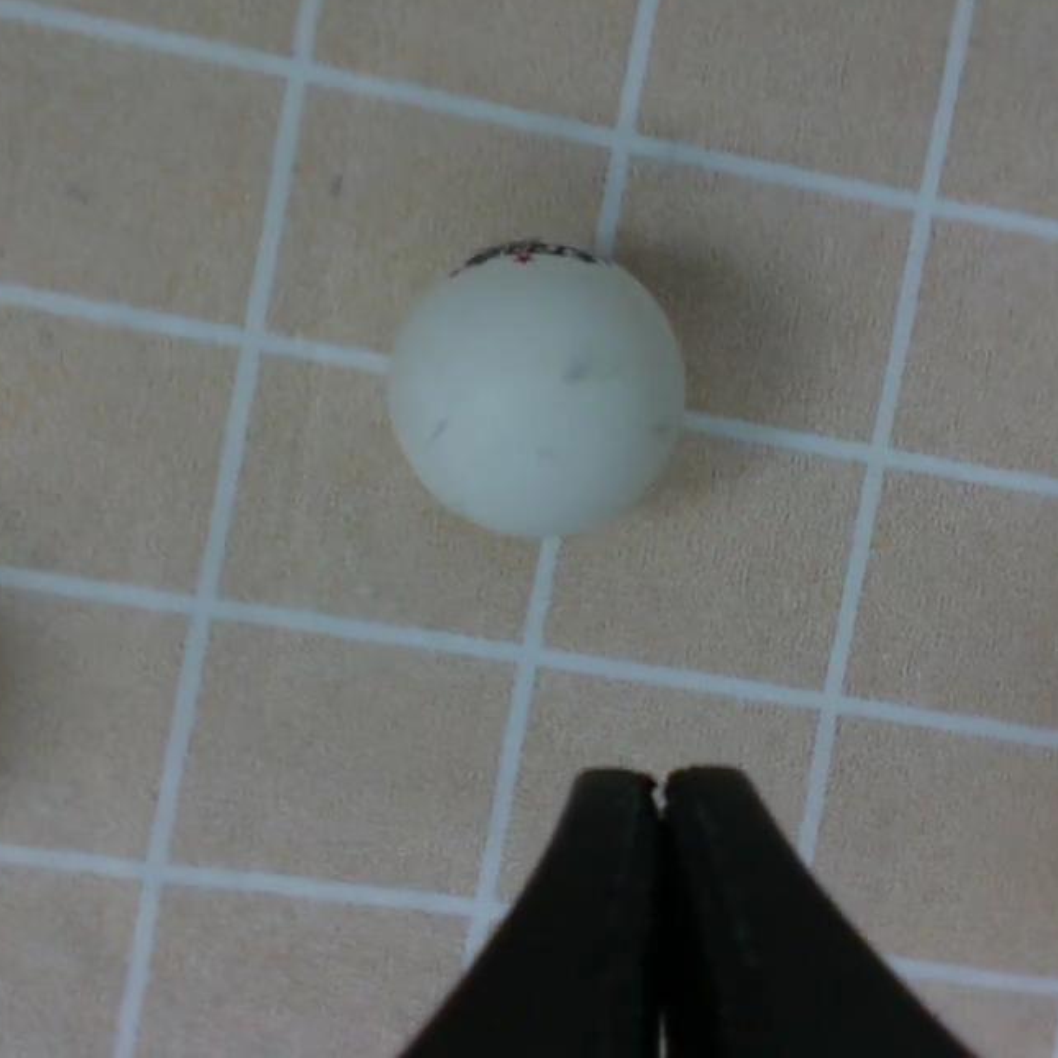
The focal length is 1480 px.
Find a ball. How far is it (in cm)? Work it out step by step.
Location: (538, 379)
Endpoints: (434, 495), (642, 287)
Size in pixels = sqrt((642 - 434)^2 + (495 - 287)^2) = 294 px
Physical size: about 3.8 cm
Depth = focal length * physical size / size in pixels = 1480 * 3.8 / 294 = 19.1 cm
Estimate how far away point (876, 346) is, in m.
0.230
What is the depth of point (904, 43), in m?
0.228
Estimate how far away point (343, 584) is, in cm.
22.0
